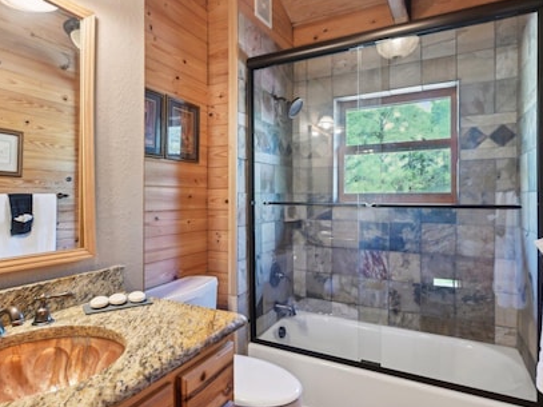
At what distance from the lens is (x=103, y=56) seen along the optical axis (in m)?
1.31

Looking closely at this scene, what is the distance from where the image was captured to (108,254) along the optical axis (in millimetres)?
1318

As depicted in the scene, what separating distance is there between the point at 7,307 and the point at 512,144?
2.71 m

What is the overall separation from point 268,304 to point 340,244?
2.54 ft

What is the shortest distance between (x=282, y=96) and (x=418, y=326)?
198cm

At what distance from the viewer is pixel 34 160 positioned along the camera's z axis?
109 cm

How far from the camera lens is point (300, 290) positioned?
2.81 meters

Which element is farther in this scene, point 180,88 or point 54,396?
point 180,88

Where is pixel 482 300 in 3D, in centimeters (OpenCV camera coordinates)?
(141, 66, 237)

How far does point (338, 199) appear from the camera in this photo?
2.76m

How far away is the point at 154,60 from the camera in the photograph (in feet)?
5.78

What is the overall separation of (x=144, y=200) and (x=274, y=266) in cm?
128

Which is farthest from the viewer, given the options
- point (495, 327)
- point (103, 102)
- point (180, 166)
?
point (495, 327)

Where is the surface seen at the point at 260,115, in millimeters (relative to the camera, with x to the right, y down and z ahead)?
(-89, -644, 2445)

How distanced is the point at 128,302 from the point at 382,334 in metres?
1.78

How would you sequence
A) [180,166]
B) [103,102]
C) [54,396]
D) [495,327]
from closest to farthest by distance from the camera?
[54,396], [103,102], [180,166], [495,327]

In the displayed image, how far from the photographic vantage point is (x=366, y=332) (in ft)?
7.57

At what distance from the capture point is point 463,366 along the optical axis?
2.09 meters

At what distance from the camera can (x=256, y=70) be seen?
232cm

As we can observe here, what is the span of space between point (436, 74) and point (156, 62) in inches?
76.0

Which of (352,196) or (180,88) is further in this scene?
(352,196)

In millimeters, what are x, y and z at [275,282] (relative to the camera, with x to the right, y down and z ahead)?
(19, 617, 2617)

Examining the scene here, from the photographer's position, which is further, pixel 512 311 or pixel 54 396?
pixel 512 311
